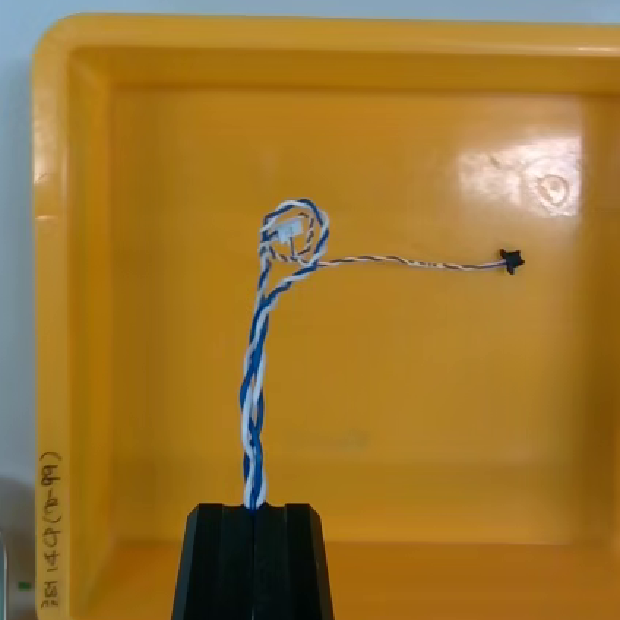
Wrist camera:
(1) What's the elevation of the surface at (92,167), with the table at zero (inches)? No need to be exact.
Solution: 1
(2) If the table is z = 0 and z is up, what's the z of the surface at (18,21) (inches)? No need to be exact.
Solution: 0
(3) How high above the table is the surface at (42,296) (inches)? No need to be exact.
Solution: 3
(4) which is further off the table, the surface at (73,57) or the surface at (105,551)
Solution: surface at (73,57)
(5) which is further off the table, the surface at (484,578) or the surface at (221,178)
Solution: surface at (484,578)
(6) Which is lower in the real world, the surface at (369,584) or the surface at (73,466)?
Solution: surface at (369,584)
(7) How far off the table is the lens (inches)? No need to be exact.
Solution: 13
